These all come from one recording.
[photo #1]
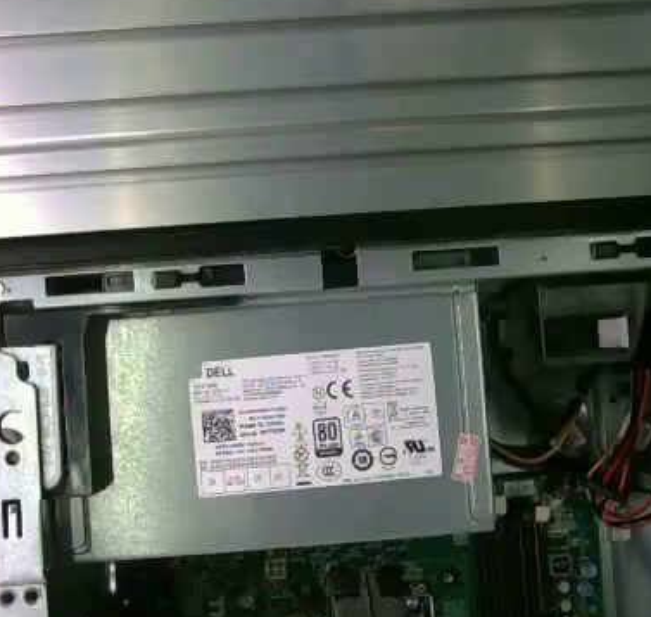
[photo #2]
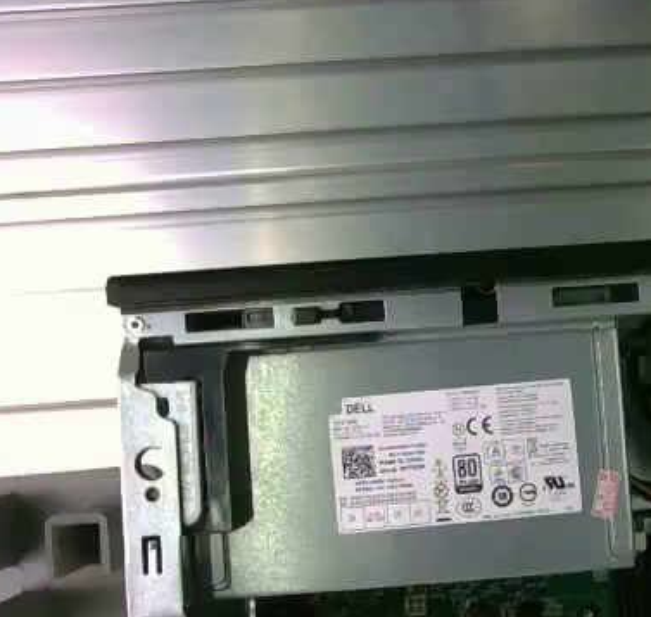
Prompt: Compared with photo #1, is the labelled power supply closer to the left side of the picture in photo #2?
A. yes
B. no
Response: B.

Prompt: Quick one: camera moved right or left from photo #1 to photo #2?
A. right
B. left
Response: B.

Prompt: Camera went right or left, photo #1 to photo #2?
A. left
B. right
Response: A.

